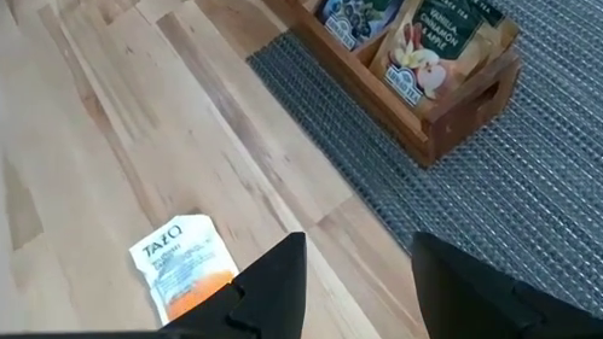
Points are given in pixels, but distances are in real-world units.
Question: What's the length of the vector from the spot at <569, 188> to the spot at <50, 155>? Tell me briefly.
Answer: It's about 0.431 m.

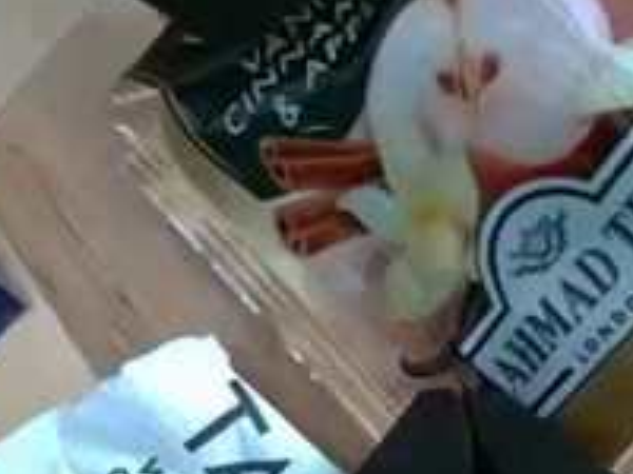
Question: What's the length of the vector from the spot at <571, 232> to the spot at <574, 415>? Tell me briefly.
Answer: It's about 0.019 m.

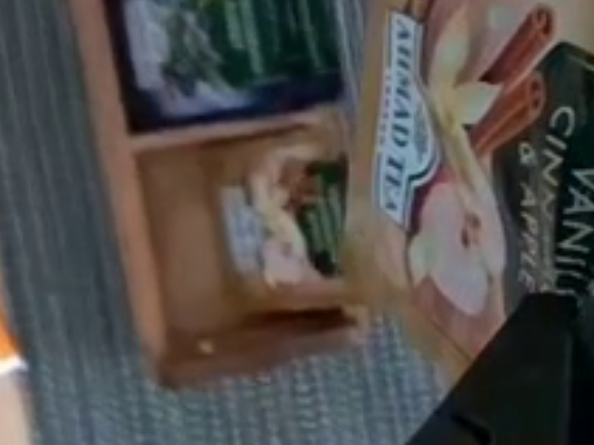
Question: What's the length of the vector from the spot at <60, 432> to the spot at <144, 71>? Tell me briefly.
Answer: It's about 0.143 m.

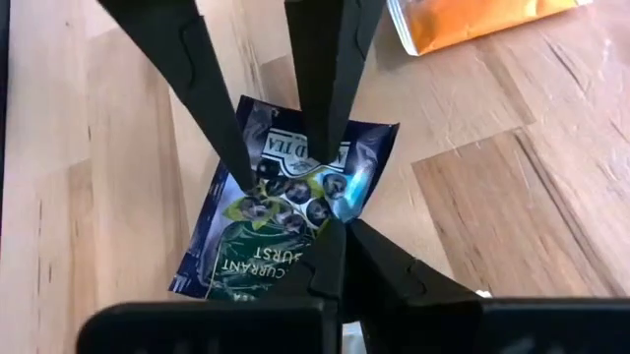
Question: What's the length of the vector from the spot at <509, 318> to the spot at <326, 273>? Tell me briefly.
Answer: It's about 0.038 m.

